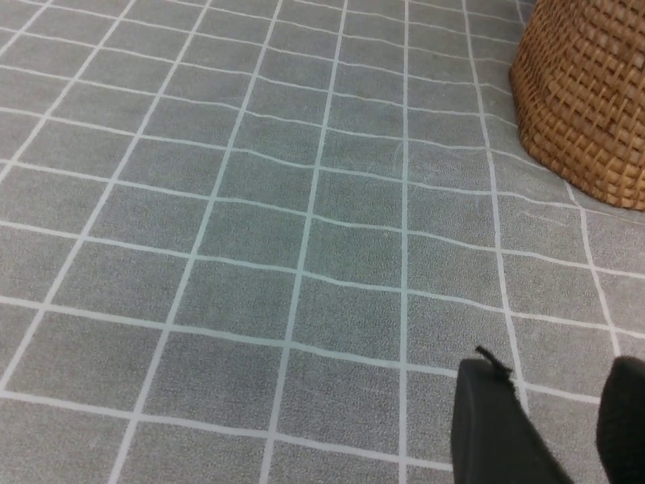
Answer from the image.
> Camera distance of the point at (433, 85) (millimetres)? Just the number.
412
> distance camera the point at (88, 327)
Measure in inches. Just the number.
9.4
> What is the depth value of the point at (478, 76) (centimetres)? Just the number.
42.9
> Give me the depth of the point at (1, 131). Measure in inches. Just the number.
12.3
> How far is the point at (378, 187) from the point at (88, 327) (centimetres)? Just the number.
16.4
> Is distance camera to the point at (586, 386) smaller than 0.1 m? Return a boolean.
False
